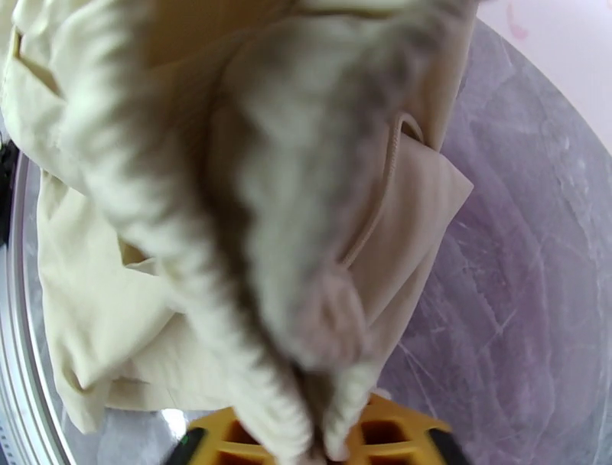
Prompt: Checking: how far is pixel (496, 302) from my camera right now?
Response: I'd say 8.3 in.

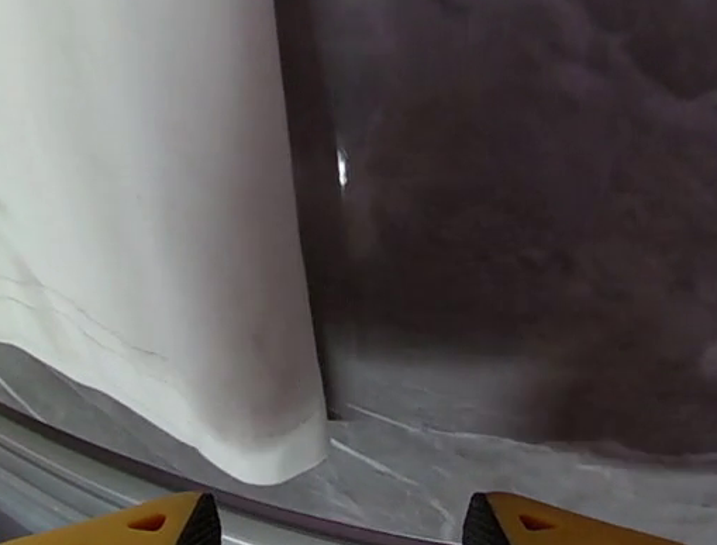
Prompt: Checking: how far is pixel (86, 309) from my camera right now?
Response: I'd say 4.7 in.

